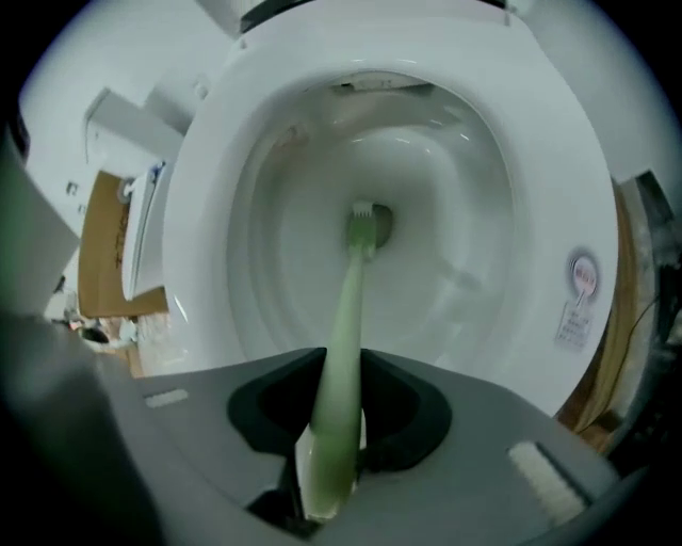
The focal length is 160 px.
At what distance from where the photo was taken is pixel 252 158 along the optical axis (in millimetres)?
123

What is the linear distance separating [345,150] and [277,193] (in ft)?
0.461

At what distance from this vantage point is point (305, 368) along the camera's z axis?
0.252 feet

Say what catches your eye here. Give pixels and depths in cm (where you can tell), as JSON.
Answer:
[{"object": "toilet brush", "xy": [348, 310]}, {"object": "toilet bowl", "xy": [256, 256], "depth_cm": 19.7}]

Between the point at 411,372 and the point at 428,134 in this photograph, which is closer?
the point at 411,372

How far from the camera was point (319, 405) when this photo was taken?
7.3cm

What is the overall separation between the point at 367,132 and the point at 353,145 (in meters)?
0.032

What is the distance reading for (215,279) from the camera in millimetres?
101

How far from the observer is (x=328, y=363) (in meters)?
0.096

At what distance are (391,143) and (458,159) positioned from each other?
0.368 ft

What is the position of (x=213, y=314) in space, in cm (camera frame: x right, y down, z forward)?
(-9.8, 3.3, 9.9)

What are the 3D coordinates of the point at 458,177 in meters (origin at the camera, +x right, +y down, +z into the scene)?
(0.169, -0.136, 0.188)

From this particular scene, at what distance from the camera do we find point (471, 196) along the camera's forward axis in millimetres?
188

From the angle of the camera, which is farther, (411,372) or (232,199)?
(232,199)

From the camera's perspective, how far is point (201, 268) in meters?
0.096

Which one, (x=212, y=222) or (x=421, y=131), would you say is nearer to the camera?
(x=212, y=222)

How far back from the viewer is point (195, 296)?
9.3cm

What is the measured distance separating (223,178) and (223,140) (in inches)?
1.59
